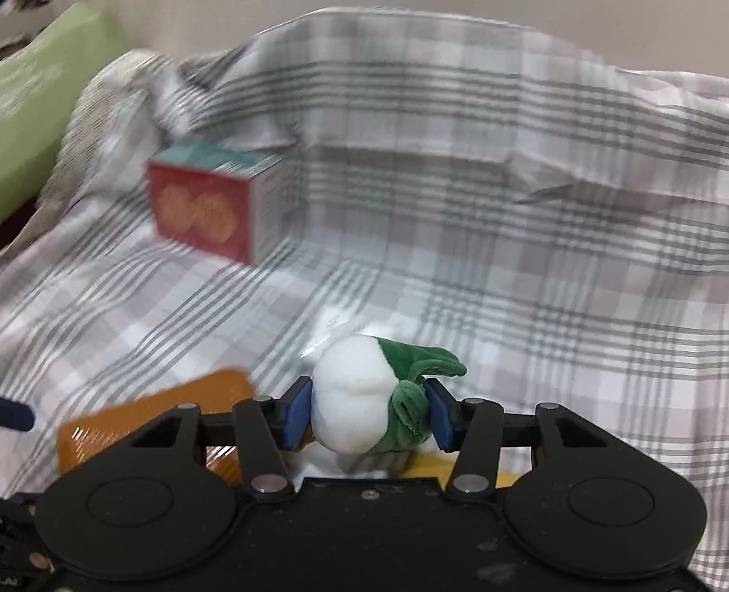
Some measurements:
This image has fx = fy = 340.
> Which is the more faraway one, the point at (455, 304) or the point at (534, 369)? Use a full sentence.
Of the two, the point at (455, 304) and the point at (534, 369), the farther is the point at (455, 304).
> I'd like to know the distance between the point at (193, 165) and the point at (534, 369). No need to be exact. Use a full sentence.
Going straight from the point at (193, 165) to the point at (534, 369) covers 0.34 metres.
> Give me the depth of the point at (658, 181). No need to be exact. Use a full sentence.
The estimated depth of the point at (658, 181) from the camera is 0.18 metres.
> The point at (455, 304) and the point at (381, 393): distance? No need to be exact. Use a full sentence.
Measured point to point, the point at (455, 304) and the point at (381, 393) are 0.20 metres apart.
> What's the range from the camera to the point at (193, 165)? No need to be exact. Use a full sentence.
From the lens, the point at (193, 165) is about 0.27 metres away.
